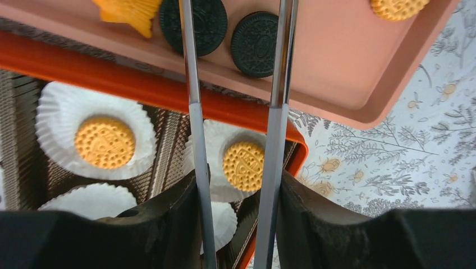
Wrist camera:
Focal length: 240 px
> Which half of a mirrored copy of this photo contains the part of the pink tray seen at 359,51, right or left? Format: JSON
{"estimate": "left"}
> Reading the photo right to left like a line of Arabic text, do you come to the white pleated paper liner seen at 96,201 after or before the photo's centre? Format: JSON
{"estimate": "after"}
> In pixel coordinates with the origin at the top-left and y increasing downward, which has the smaller y value: the white pleated paper liner or the yellow cookie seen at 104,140? Format: JSON
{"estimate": "the yellow cookie"}
> If the photo were read like a map with north at the top, which of the white pleated paper liner or the yellow cookie would be further north? Format: JSON
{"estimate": "the yellow cookie"}
> Should a stitched panorama frame go on the right or left edge to reveal more space on the side of the gripper opposite the yellow cookie? Format: JSON
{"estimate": "right"}
